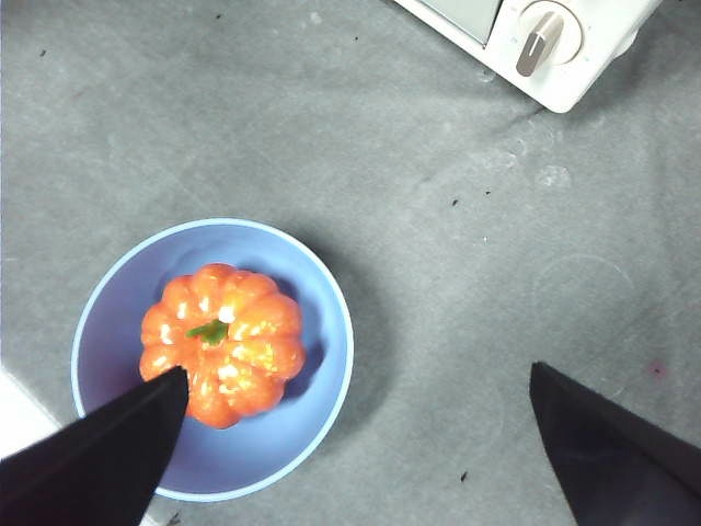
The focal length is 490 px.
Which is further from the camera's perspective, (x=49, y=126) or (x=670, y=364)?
(x=49, y=126)

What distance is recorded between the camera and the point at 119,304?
0.261m

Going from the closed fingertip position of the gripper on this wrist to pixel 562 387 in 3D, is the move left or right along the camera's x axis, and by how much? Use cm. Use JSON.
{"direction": "right", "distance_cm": 4.2}

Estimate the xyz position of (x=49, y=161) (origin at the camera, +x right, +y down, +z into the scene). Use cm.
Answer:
(-20.1, -6.5, 32.3)

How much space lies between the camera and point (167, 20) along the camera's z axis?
35.3cm

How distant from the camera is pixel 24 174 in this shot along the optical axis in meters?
0.320

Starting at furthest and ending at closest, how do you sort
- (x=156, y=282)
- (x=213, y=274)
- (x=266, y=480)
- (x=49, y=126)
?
(x=49, y=126) → (x=156, y=282) → (x=213, y=274) → (x=266, y=480)

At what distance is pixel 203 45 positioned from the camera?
349mm

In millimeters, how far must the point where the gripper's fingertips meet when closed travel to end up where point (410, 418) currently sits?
178

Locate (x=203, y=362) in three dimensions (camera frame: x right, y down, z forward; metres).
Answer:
(-0.074, 0.048, 0.236)

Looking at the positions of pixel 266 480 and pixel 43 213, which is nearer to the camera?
pixel 266 480

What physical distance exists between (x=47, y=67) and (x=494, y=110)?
0.309 metres

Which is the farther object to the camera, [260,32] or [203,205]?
[260,32]

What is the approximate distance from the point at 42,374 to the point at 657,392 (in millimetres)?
362

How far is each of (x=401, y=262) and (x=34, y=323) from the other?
224 mm

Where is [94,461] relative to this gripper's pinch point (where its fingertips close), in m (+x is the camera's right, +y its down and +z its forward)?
(-0.047, 0.005, -0.037)

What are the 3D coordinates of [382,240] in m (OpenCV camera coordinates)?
(0.015, -0.013, 0.315)

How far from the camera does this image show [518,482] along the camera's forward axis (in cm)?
28.0

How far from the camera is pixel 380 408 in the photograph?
0.947 ft

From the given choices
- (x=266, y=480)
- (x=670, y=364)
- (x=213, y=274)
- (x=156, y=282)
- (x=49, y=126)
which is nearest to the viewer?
(x=266, y=480)

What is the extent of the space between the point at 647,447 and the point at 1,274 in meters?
0.347

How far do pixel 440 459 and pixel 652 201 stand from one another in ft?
0.708

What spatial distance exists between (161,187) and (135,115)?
0.185ft

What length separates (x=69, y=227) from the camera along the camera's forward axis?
0.312 metres

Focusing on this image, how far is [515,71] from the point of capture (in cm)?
30.5

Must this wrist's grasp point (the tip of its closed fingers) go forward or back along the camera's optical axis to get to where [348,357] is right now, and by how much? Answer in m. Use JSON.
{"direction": "forward", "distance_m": 0.115}

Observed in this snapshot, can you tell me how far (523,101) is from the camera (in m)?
0.343
